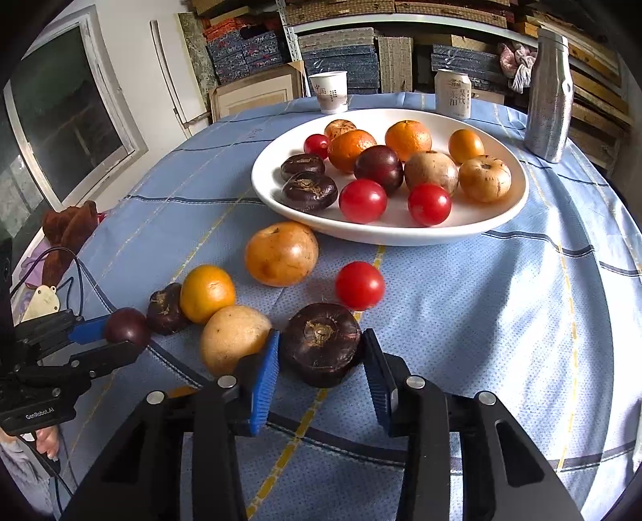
The physical width of the red cherry tomato comes out to three centimetres.
Comparing the white oval ceramic bowl and the drink can, the more distant object is the drink can.
In the comparison between the large orange-yellow fruit @ <281, 253> and the pale yellow round fruit @ <233, 336>, the closer to the camera is the pale yellow round fruit.
Seen from the camera, the small orange mandarin lies at a depth of thirteen centimetres.
